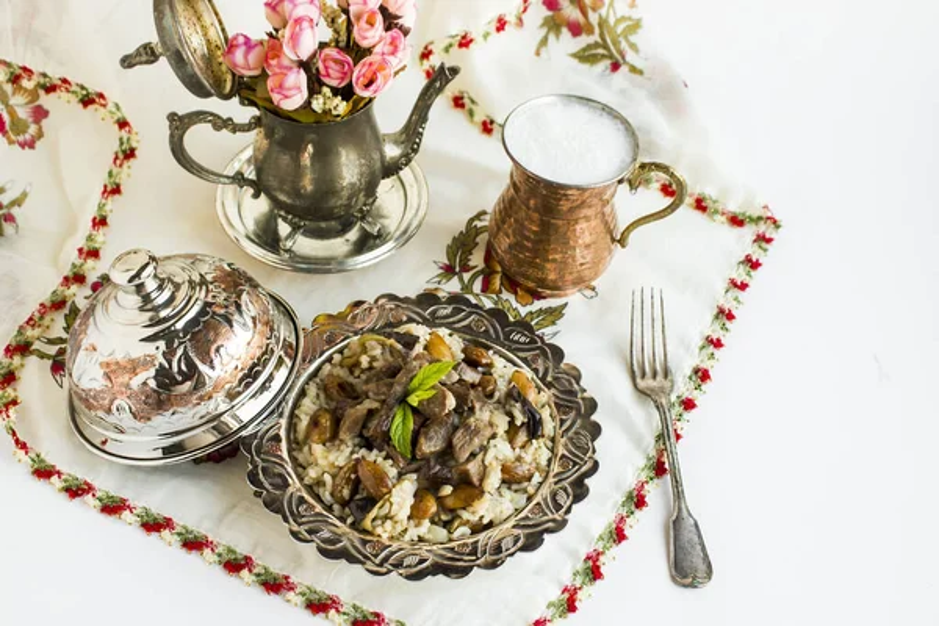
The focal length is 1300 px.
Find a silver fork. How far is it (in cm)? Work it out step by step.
Position in the image: (661, 396)
Edges: (642, 290), (695, 584)
Size in the image = √((695 - 642)² + (584 - 290)²) = 299 px
True size ≈ 18.5 cm
Depth = focal length × true size / size in the image = 1300 × 18.5 / 299 = 80.4 cm
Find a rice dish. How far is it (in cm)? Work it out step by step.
Position in the image: (423, 434)
Edges: (295, 428), (551, 443)
Size in the image = √((551 - 295)² + (443 - 428)²) = 256 px
True size ≈ 15.2 cm
Depth = focal length × true size / size in the image = 1300 × 15.2 / 256 = 77.2 cm
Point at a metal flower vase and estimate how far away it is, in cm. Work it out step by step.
Position in the image: (316, 161)
Edges: (188, 171), (420, 146)
Size in the image = √((420 - 188)² + (171 - 146)²) = 233 px
True size ≈ 15.7 cm
Depth = focal length × true size / size in the image = 1300 × 15.7 / 233 = 87.6 cm
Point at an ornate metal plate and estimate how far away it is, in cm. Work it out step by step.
Position in the image: (421, 553)
Edges: (249, 481), (593, 412)
Size in the image = √((593 - 249)² + (481 - 412)²) = 351 px
True size ≈ 20.9 cm
Depth = focal length × true size / size in the image = 1300 × 20.9 / 351 = 77.4 cm
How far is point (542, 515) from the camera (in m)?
0.762
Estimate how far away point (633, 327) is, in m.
0.901
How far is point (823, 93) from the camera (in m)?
1.128
